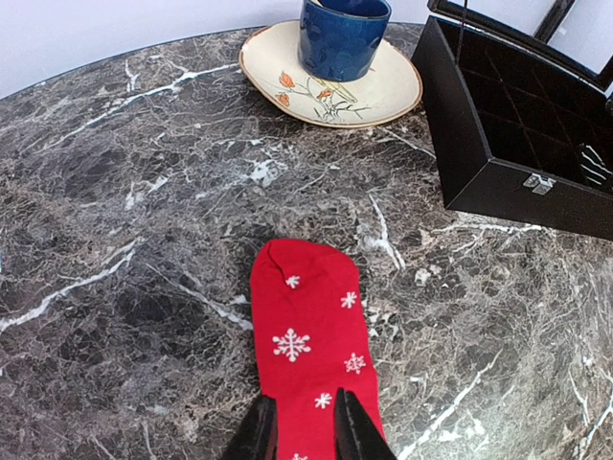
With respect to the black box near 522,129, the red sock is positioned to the left in the frame.
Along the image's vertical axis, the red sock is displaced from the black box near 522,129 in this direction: down.
